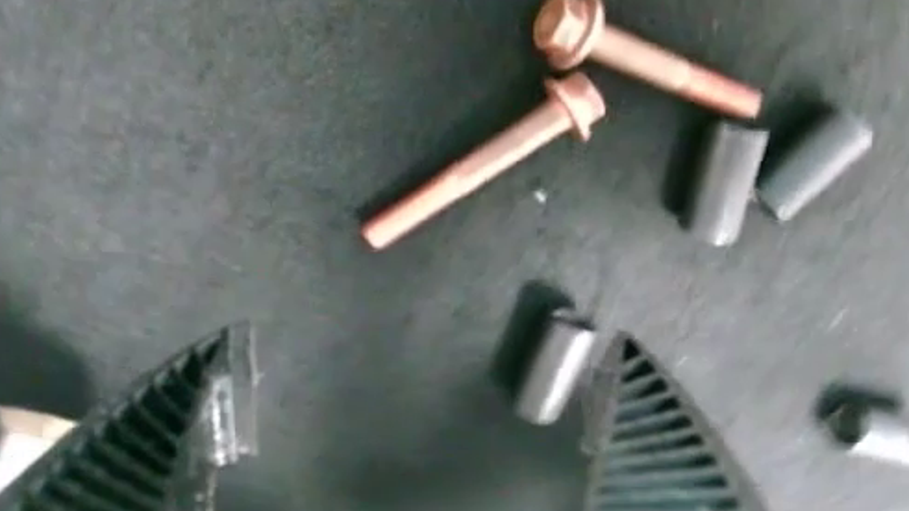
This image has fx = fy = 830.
Any idea how wide the short dark sleeve is? Report lengths in cm. Number only.
Answer: 1.7
What depth does the camera see the short dark sleeve at? Report lengths in cm. Number only.
Answer: 25.2
